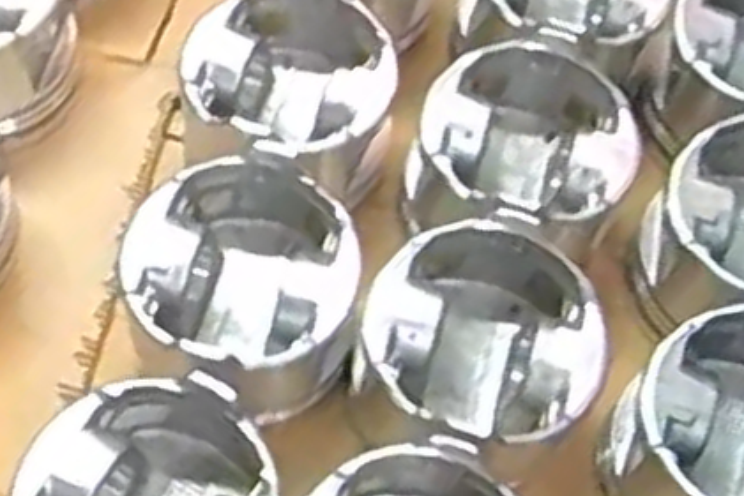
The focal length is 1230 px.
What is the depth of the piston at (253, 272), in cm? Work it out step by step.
Opposite edges: (258, 153), (258, 424)
True span ≈ 11.8 cm
Apparent span = 424 - 153 = 271 px
Depth = focal length * true span / apparent span = 1230 * 11.8 / 271 = 53.6 cm
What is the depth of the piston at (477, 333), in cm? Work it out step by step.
Opposite edges: (354, 351), (607, 349)
True span ≈ 10.9 cm
Apparent span = sqrt((607 - 354)^2 + (351 - 349)^2) = 253 px
Depth = focal length * true span / apparent span = 1230 * 10.9 / 253 = 53.0 cm
